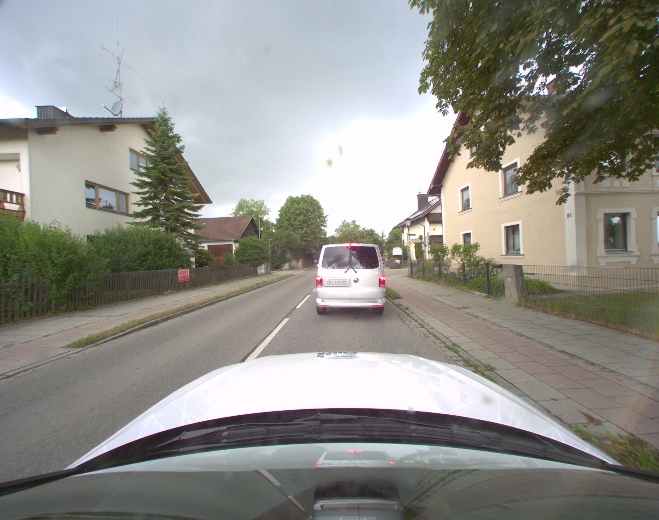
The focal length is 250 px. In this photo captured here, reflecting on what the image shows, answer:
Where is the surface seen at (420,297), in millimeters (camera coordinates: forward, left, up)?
(9180, -3232, -1426)

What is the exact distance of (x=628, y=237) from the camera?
8.81m

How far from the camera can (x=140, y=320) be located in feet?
19.7

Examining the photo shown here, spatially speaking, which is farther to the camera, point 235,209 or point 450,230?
point 235,209

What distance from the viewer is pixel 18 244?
7.24 meters

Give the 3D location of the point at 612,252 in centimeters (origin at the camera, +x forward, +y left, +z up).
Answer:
(871, -983, 22)

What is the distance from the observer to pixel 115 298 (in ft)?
27.8

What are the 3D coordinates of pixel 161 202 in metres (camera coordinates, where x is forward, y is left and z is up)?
(13.95, 9.76, 3.10)

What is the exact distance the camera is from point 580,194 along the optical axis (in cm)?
867

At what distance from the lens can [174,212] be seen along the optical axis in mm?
13018

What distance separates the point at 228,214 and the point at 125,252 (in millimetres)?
38324

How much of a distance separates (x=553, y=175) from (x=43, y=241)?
12.3 metres

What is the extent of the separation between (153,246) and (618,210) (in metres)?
18.5

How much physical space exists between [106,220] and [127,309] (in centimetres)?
857

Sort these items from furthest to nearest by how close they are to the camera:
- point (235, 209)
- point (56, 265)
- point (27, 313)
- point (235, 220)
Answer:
point (235, 209), point (235, 220), point (56, 265), point (27, 313)

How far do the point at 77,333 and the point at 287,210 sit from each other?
144 feet

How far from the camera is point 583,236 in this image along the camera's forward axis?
869 cm

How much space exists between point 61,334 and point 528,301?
11145 mm

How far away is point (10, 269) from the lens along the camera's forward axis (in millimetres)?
6637

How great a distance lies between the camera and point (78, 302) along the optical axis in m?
7.30

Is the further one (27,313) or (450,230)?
(450,230)

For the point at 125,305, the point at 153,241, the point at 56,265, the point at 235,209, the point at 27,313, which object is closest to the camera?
the point at 27,313

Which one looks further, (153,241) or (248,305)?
(153,241)
